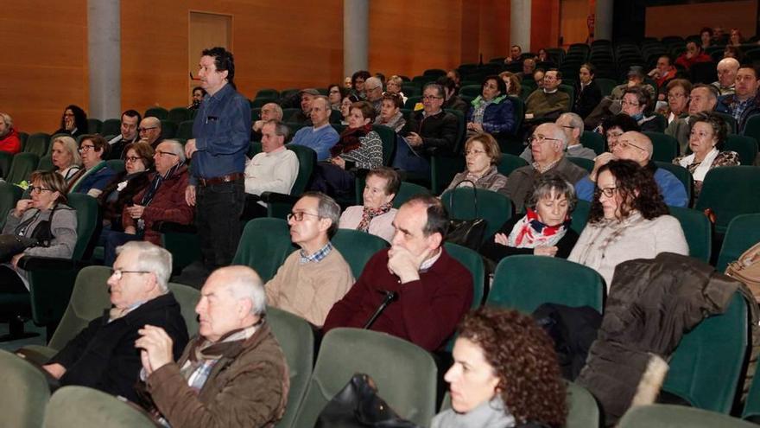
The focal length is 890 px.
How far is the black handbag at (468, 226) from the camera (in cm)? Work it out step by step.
Edges: (473, 184), (473, 250)
Real size ~ 30.0 cm
Apparent size = 250 - 184 = 66 px
Depth = focal length * real size / apparent size = 890 * 30.0 / 66 = 404.5 cm
